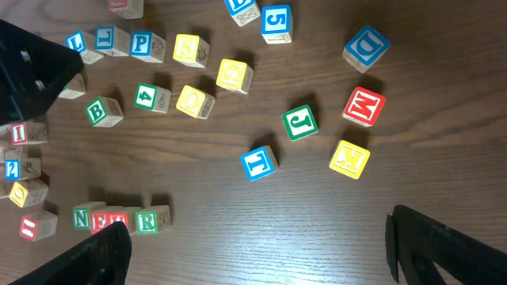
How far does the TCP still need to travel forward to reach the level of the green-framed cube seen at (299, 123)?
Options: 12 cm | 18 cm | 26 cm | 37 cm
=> 18 cm
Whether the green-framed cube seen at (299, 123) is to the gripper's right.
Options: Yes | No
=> Yes
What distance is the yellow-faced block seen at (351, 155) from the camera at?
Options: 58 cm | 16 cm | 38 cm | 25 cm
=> 25 cm
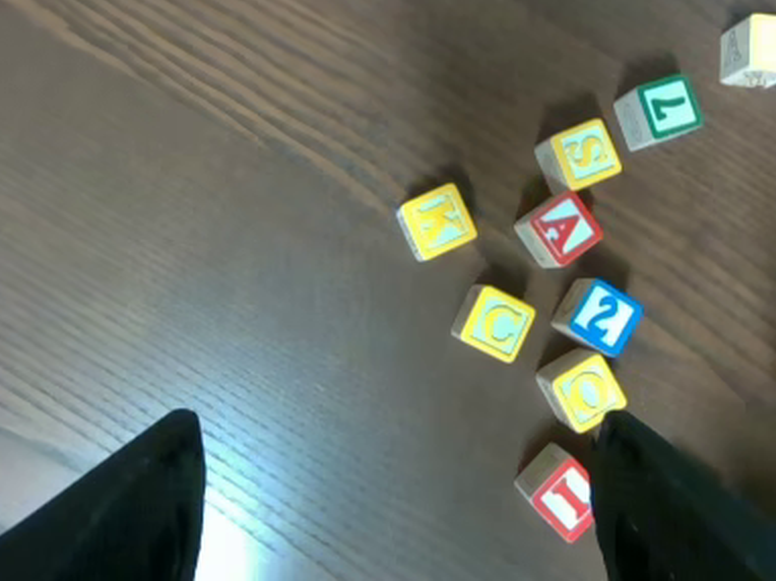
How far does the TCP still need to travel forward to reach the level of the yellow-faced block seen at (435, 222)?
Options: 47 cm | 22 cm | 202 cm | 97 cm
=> 22 cm
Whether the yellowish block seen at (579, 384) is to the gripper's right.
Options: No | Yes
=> Yes
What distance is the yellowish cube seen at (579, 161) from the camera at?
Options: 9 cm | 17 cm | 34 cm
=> 34 cm
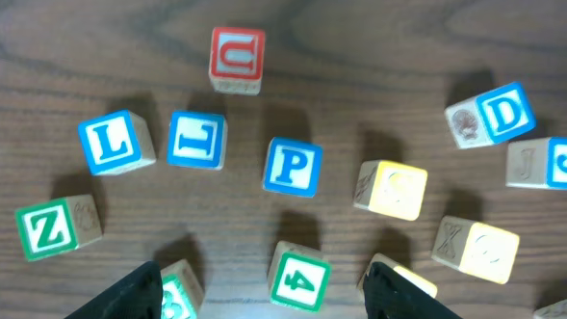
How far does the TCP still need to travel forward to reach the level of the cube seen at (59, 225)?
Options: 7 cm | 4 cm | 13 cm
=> 7 cm
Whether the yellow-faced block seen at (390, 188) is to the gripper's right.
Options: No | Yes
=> Yes
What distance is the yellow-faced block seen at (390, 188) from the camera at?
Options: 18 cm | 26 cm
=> 18 cm
